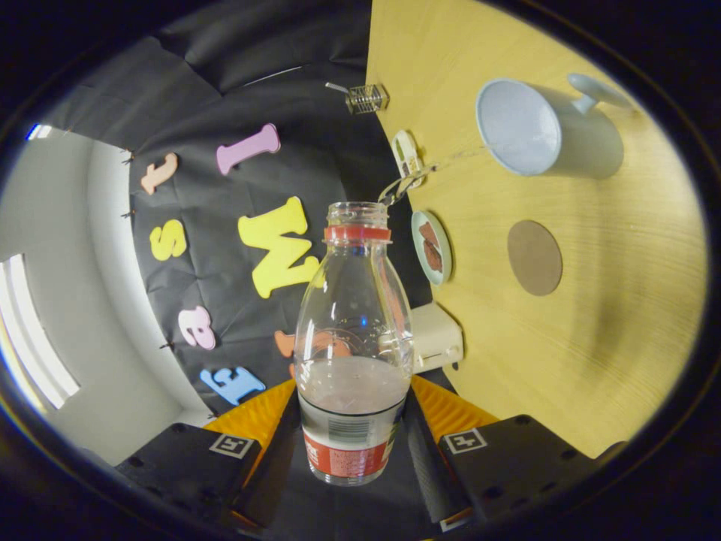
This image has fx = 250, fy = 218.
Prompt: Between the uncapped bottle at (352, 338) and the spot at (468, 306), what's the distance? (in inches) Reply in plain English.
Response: approx 19.8 inches

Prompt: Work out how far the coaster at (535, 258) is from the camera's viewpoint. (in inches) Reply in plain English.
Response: That's 10.2 inches.

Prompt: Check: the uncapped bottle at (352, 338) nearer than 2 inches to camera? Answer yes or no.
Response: No.

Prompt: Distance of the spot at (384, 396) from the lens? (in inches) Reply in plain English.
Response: Depth: 3.9 inches.

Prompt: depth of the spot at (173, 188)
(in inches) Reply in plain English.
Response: Looks like 34.9 inches.

